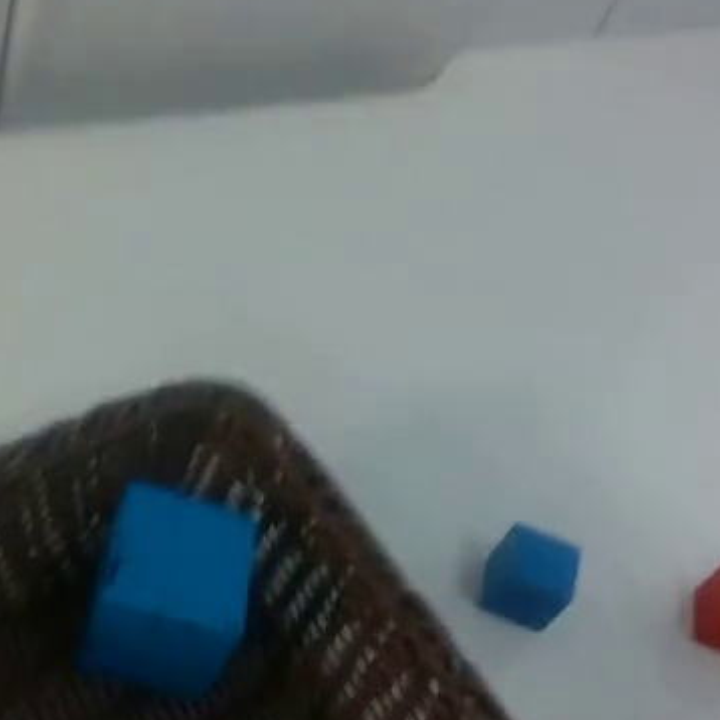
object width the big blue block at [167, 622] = 5.1 centimeters.
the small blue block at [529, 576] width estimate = 3.7 centimeters.
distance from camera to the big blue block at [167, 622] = 40.9 centimeters.
